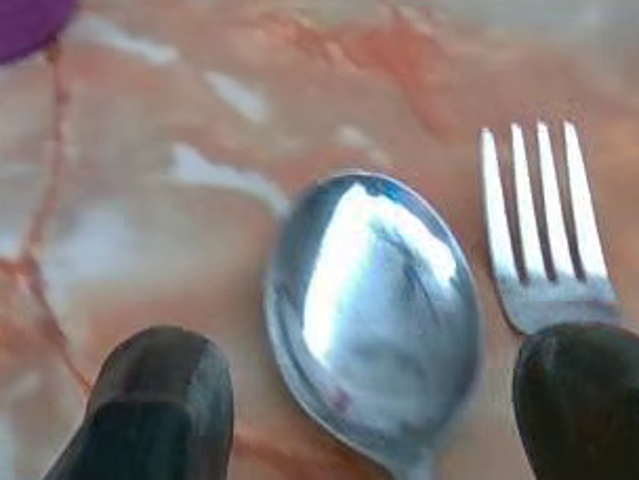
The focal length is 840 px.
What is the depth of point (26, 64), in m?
0.230
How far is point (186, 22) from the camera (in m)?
0.239
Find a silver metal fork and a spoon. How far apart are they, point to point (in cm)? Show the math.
Silver metal fork: pixel (555, 283), depth ≈ 17.5 cm
Spoon: pixel (368, 289), depth ≈ 15.9 cm
Offset across the image ≈ 4.2 cm
Depth offset = 17.5 - 15.9 = 1.6 cm
Distance = sqrt(offset across the image^2 + depth offset^2) = sqrt(4.2^2 + 1.6^2) = 4.5 cm
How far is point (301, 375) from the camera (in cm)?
15.6
